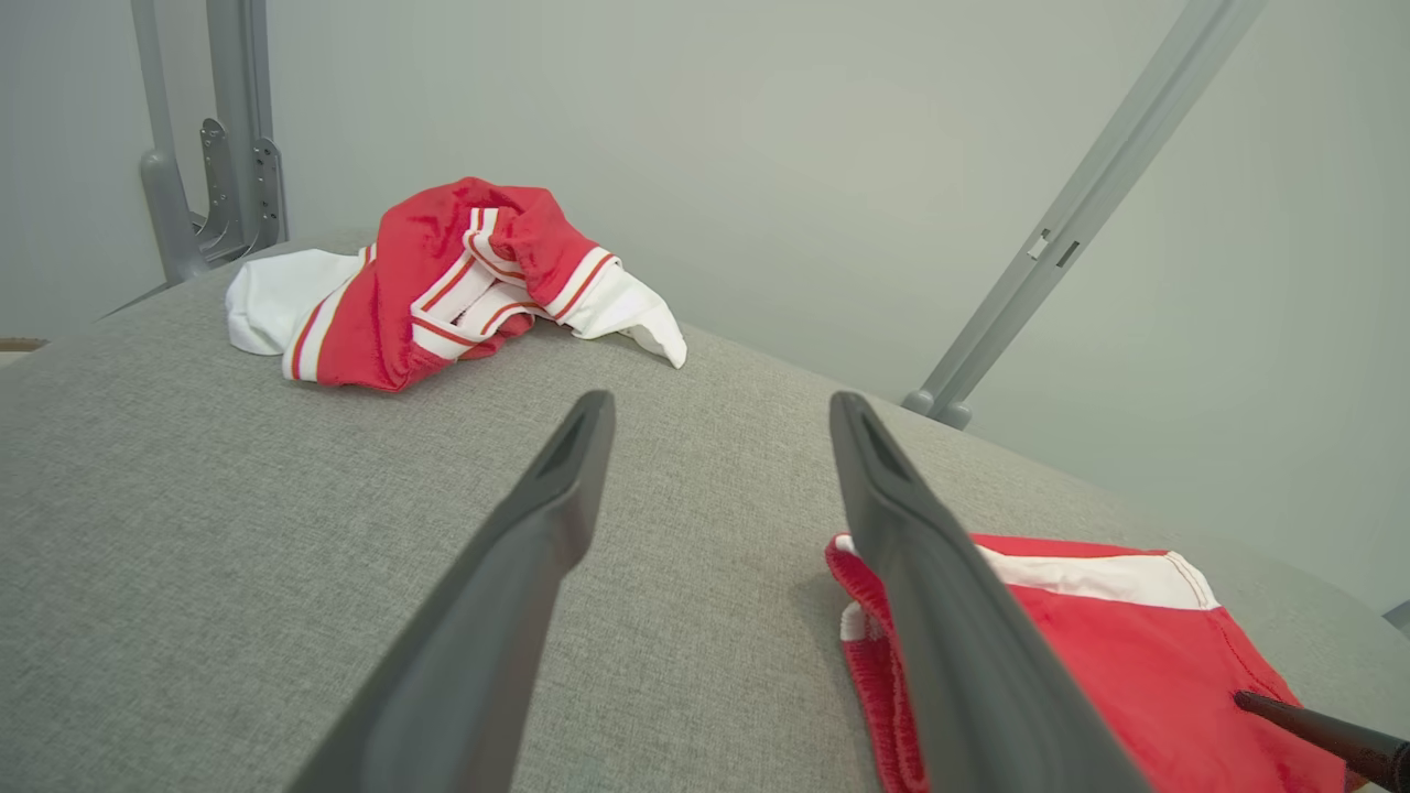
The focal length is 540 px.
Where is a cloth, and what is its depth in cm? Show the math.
Location: (477, 262)
Edge pixels: (225, 301), (624, 268)
Apparent size = sqrt((624 - 225)^2 + (301 - 268)^2) = 400 px
Real size ≈ 21.9 cm
Depth = focal length * real size / apparent size = 540 * 21.9 / 400 = 29.6 cm
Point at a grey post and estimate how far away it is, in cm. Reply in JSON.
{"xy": [1158, 122], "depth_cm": 53.6}
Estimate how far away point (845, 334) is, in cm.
69.8
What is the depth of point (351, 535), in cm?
19.9
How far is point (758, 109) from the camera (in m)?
0.572
